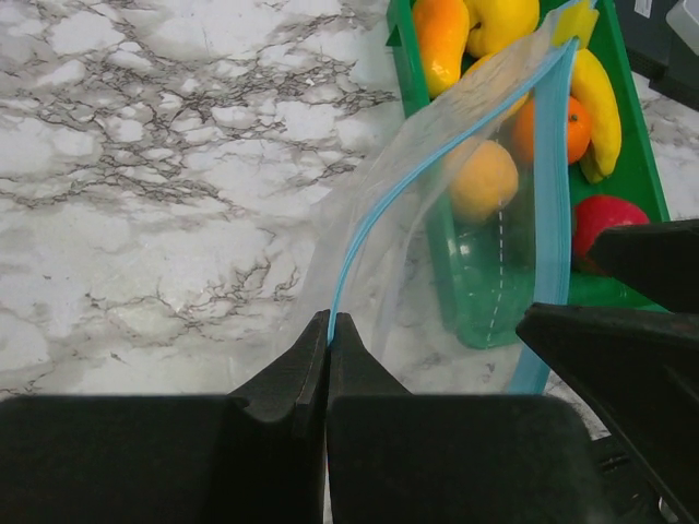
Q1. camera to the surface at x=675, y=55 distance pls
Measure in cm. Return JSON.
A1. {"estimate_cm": 51.4}

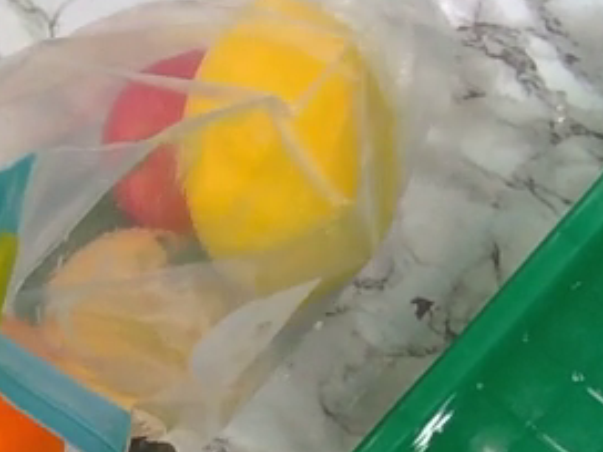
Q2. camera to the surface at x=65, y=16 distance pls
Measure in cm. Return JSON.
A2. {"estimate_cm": 41.0}

